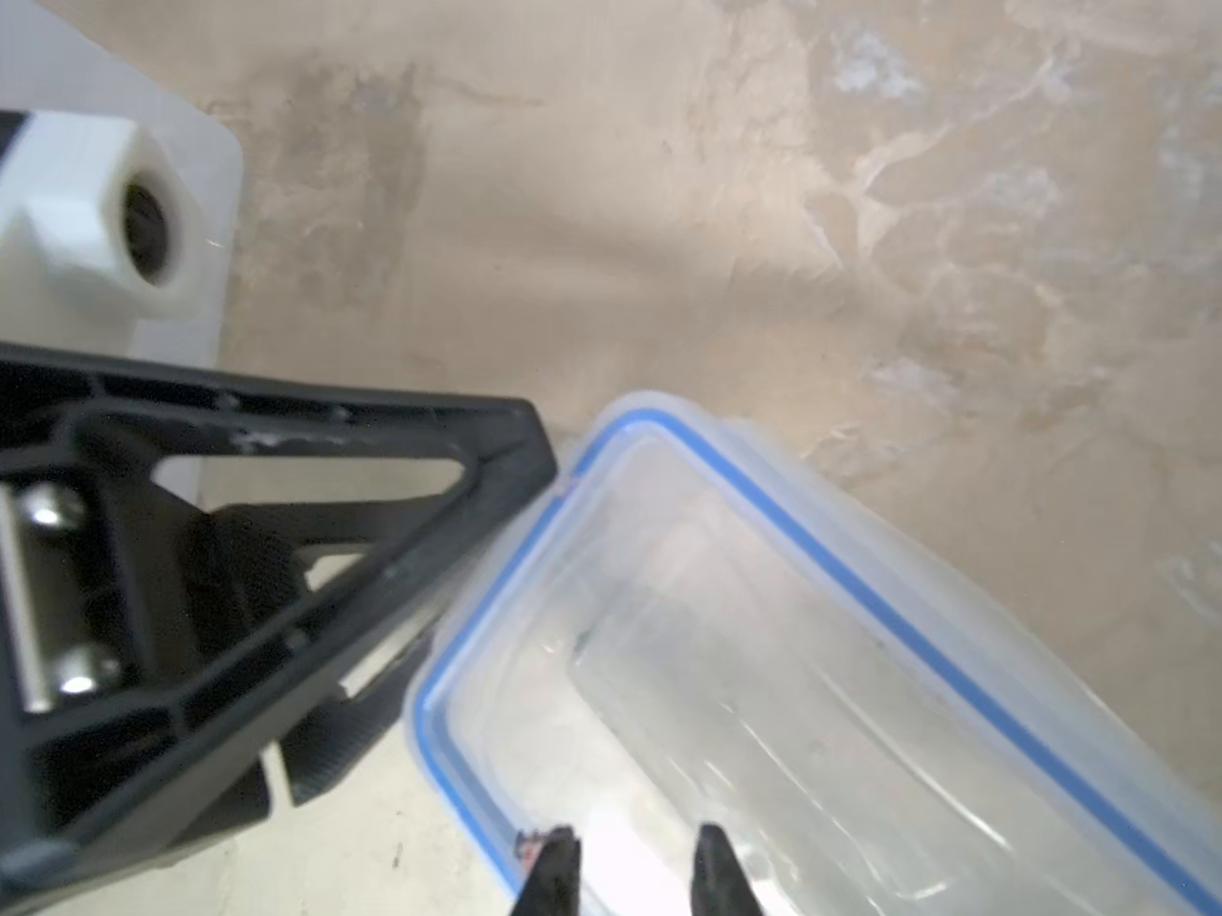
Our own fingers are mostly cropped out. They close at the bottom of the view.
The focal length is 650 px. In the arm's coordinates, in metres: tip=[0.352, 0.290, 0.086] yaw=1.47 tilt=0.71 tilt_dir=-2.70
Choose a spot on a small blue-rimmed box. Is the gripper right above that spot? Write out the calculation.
Small blue-rimmed box: at (822, 736)
Going straight down, the gripper lands at: (755, 769)
Error right in the image ~ 0.016 m
Error up in the image ~ 0.009 m
Image right, in the arm's axes = (cos(yaw), sin(yaw)) = (cos(1.47), sin(1.47)) = (0.101, 0.995)
Image up, in the arm's axes = (-sin(yaw), cos(yaw)) = (-0.995, 0.101)
Move = error right * image right + error up * image up = 0.016 * (0.101, 0.995) + 0.009 * (-0.995, 0.101) = (-0.007, 0.017) m
Target = tip + move = (0.352, 0.290) + (-0.007, 0.017) = (0.345, 0.307) m
Distance to move = sqrt((-0.007)**2 + 0.017**2) = 0.018 m
Lined up (within 0.02 m)? 0.018 < 0.02, so yes
